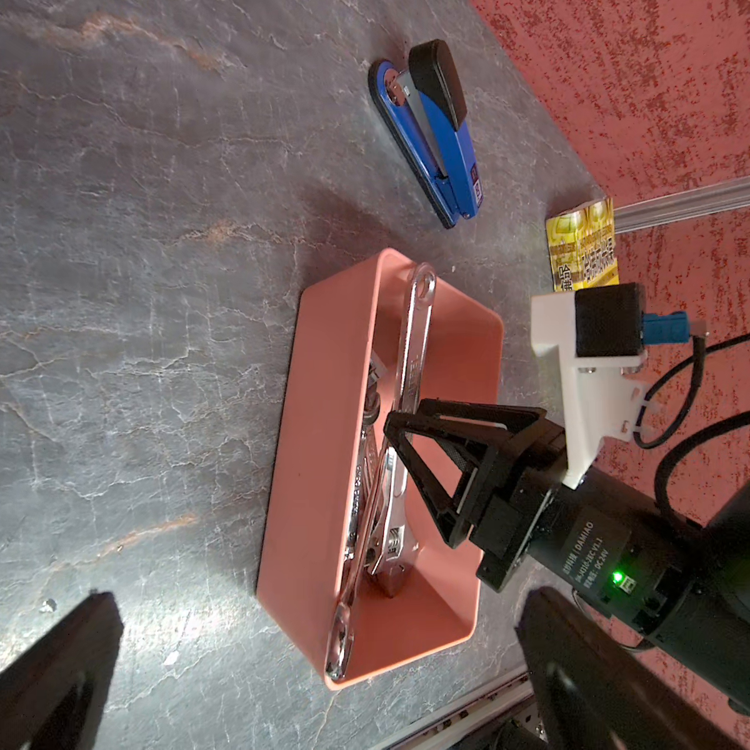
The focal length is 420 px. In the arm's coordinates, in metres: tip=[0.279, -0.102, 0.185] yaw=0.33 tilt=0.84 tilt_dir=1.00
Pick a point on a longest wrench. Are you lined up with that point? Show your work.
Longest wrench: at (414, 350)
Spot straight below the gripper: (105, 475)
Error right in the image ≈ 0.167 m
Error up in the image ≈ 0.065 m
Image right, in the arm's axes = (cos(yaw), sin(yaw)) = (cos(0.33), sin(0.33)) = (0.946, 0.324)
Image up, in the arm's axes = (-sin(yaw), cos(yaw)) = (-0.324, 0.946)
Move = error right · image right + error up · image up = 0.167 · (0.946, 0.324) + 0.065 · (-0.324, 0.946) = (0.137, 0.116) m
Target = tip + move = (0.279, -0.102) + (0.137, 0.116) = (0.416, 0.014) m
Distance to move = √(0.137² + 0.116²) = 0.180 m
Lined up (within 0.02 m)? 0.180 ≥ 0.02, so no
